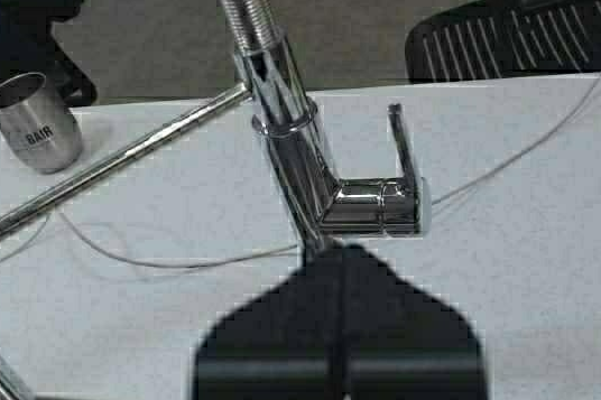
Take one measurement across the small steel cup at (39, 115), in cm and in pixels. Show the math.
Real size ≈ 7.8 cm
Edge pixels: (3, 137), (63, 101)
Size in the image = √((63 - 3)² + (137 - 101)²) = 70 px
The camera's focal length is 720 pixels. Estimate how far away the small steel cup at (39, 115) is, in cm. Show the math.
Distance = focal length × real size / size in the image = 720 × 7.8 / 70 = 80.2 cm
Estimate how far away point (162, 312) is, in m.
0.654
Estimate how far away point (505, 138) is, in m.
0.737
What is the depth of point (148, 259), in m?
0.710
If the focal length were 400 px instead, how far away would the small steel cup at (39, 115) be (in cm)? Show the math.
Distance = focal length × real size / size in the image = 400 × 7.8 / 70 = 44.6 cm
